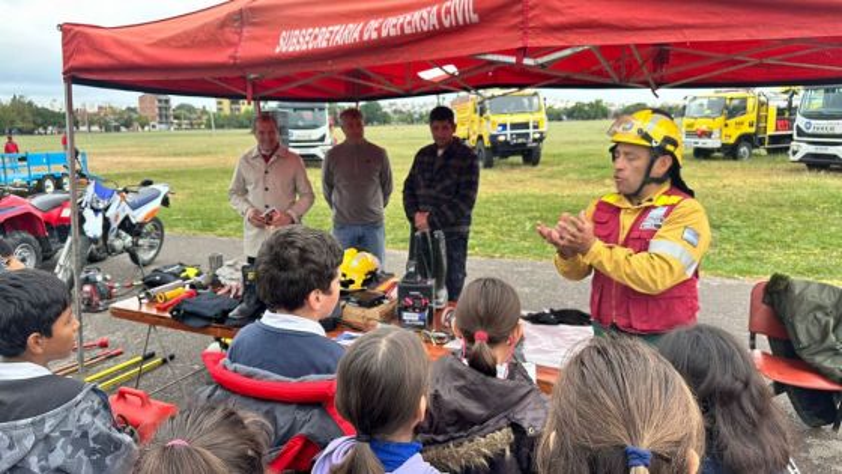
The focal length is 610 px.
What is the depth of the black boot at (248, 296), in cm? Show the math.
Opposite edges: (254, 262), (235, 326)
Real size ≈ 37.0 cm
Apparent size = √((254 − 235)² + (326 − 262)²) = 67 px
Depth = focal length × real size ÷ apparent size = 610 × 37.0 ÷ 67 = 336.9 cm
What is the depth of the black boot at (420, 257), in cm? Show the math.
Opposite edges: (425, 231), (422, 278)
Real size ≈ 29.0 cm
Apparent size = √((425 − 422)² + (278 − 231)²) = 47 px
Depth = focal length × real size ÷ apparent size = 610 × 29.0 ÷ 47 = 376.4 cm
